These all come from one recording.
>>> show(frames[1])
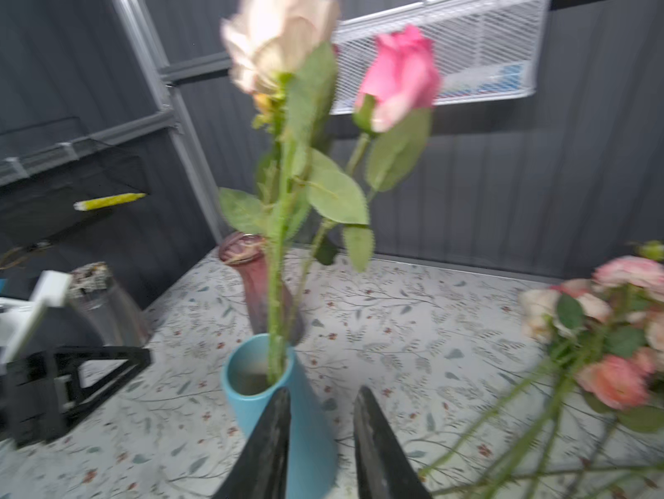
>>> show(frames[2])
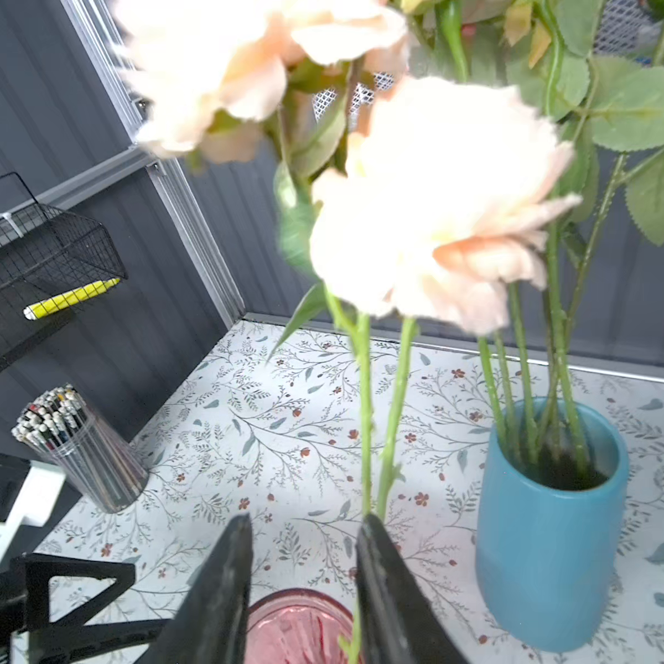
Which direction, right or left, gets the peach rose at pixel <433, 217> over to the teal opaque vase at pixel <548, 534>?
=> Right
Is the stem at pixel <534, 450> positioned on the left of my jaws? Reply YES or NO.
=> NO
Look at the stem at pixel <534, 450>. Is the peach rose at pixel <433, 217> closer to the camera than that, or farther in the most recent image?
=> Closer
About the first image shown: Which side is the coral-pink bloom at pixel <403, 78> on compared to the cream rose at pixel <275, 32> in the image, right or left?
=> Right
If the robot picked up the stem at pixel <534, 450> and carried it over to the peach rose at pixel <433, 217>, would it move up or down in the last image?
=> Up
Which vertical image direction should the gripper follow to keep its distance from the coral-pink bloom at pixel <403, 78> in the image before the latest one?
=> Down
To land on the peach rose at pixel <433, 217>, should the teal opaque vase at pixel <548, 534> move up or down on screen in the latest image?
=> Up
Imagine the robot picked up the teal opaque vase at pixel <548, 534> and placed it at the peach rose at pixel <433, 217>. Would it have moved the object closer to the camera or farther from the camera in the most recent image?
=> Closer
